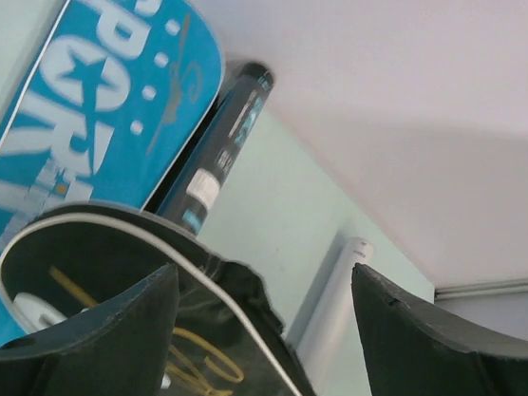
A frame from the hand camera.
what's the side-to-side gap from the fingers to the blue cover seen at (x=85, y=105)
Left: 22.3 cm.
If we only count the gripper's forward direction, how far is the black teal-printed tube from the fingertips?
35.8 cm.
Exercise: find the lateral displacement from the fingertips to the black teal-printed tube.
Left: 7.0 cm.
Report the depth value at the blue cover.
45.2 cm.
